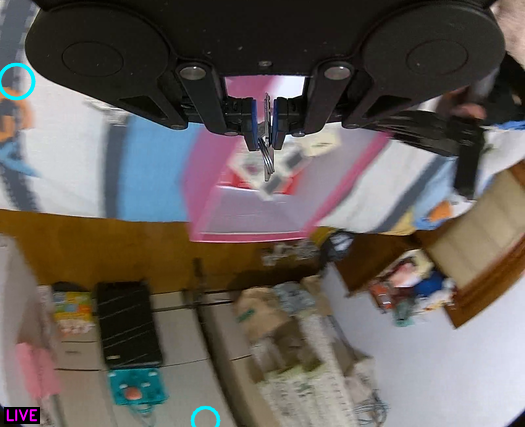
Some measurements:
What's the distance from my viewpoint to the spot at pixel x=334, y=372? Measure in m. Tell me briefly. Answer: Close to 1.00 m.
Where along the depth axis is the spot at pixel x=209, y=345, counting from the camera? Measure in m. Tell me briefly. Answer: Roughly 1.28 m.
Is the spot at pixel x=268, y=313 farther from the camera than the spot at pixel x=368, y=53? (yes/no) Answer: yes
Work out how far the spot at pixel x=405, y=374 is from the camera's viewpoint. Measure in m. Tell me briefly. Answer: Approximately 1.10 m.
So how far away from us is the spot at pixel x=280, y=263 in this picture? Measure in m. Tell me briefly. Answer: Its depth is about 1.71 m.
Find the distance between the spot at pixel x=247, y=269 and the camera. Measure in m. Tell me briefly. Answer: Maybe 1.60 m.
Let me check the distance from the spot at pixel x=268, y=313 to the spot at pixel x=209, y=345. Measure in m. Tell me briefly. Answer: Around 0.43 m.
